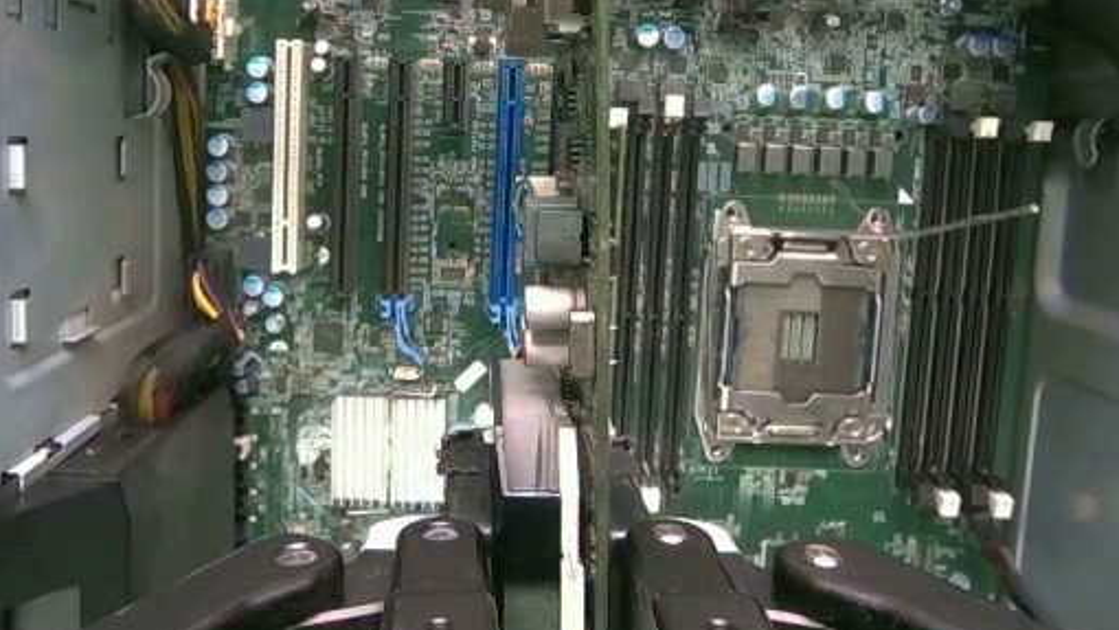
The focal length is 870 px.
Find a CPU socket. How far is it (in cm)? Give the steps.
Pixel: (799, 306)
Endpoints: (790, 444), (803, 232)
Span in the image = √((803 - 790)² + (444 - 232)²) = 212 px
Real span ≈ 8.3 cm
Depth = focal length × real span / span in the image = 870 × 8.3 / 212 = 34.1 cm
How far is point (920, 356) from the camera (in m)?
0.333
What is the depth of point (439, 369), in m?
0.335
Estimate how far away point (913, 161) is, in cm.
33.0
